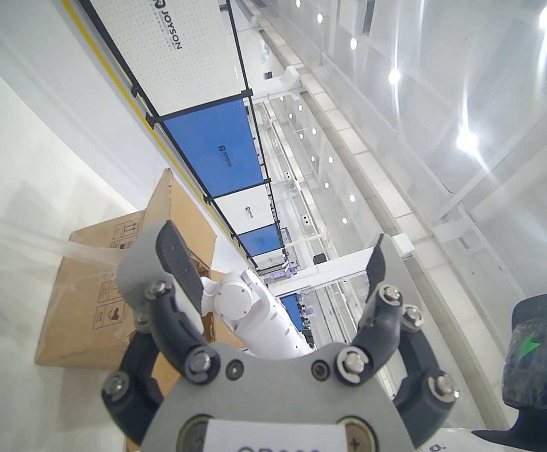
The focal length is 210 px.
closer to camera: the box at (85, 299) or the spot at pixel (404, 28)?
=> box at (85, 299)
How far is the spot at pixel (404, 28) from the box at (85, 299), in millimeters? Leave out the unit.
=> 5426
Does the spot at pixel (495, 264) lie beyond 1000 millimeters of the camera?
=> Yes.
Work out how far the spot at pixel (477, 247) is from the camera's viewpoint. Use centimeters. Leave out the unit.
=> 342.6
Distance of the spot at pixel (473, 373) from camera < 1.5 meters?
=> No.
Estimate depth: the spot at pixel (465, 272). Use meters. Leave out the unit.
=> 3.739
